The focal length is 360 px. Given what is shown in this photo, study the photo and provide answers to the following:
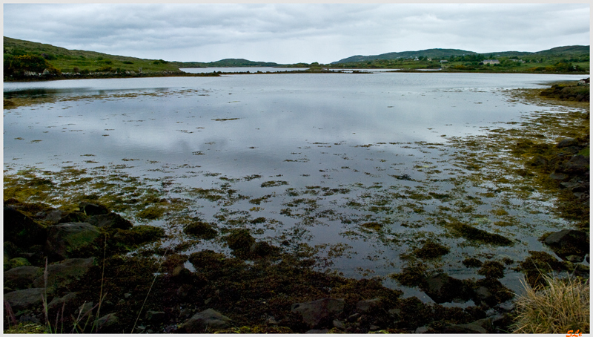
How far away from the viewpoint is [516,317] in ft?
14.7

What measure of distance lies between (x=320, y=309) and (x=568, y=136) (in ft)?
56.9

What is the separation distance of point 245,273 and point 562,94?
39454 mm

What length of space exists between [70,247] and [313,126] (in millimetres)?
15349

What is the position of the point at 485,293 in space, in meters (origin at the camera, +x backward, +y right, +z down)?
(-5.52, 2.92, 1.92)

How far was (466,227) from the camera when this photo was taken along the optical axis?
769cm

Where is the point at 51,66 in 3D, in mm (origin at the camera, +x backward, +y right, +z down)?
(-68812, -46993, -19551)

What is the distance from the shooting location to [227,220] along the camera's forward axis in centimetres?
829

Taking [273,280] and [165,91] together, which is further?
[165,91]

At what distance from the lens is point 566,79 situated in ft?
217

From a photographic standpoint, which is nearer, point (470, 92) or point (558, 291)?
point (558, 291)

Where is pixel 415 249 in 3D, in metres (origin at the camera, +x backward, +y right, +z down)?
(-6.97, 2.31, 1.56)

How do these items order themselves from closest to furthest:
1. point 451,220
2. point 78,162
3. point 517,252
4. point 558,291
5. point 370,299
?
point 558,291, point 370,299, point 517,252, point 451,220, point 78,162

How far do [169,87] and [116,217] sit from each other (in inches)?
1931

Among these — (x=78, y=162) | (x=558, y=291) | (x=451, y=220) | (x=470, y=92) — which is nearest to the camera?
(x=558, y=291)

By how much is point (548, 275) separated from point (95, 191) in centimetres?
1068

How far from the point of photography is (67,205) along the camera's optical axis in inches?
357

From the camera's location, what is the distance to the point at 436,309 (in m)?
5.20

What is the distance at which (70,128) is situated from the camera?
1969cm

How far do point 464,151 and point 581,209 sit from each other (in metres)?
5.86

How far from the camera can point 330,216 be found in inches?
332

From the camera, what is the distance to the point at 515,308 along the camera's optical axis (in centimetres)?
515

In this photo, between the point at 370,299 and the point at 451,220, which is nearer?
the point at 370,299
